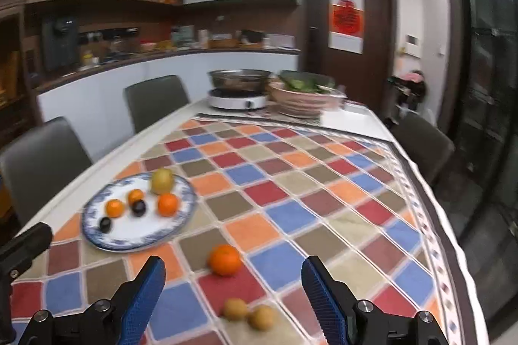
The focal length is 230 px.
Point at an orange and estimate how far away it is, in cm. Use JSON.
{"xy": [224, 262], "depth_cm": 27.2}
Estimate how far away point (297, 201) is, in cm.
40.7
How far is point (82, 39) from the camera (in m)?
1.036
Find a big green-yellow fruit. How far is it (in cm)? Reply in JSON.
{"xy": [162, 178], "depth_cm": 39.9}
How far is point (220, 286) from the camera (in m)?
0.273
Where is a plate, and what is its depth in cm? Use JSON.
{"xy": [132, 233], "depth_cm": 34.3}
